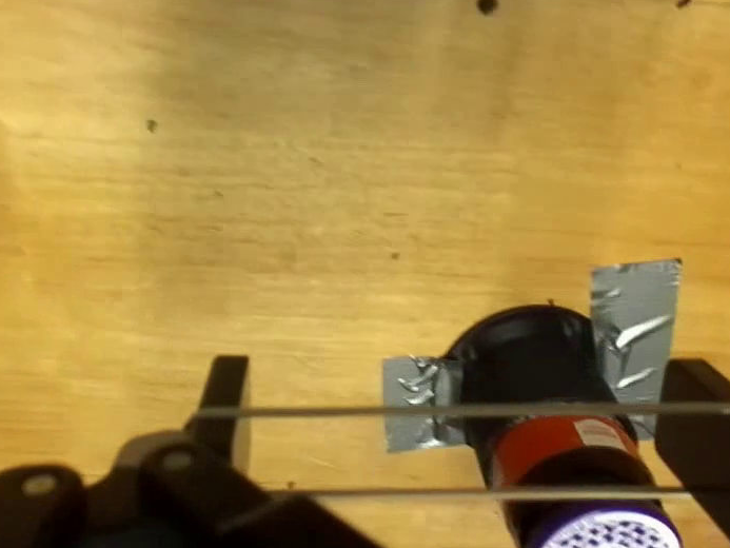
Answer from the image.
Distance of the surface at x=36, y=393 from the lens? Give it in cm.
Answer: 43.6 centimeters
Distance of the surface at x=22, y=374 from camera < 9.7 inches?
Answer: No
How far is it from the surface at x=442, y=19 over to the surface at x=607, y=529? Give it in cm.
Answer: 23.5 centimeters
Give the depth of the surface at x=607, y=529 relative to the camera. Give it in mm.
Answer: 329 millimeters
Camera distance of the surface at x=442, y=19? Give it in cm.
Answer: 36.0 centimeters
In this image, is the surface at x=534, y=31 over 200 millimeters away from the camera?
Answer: Yes
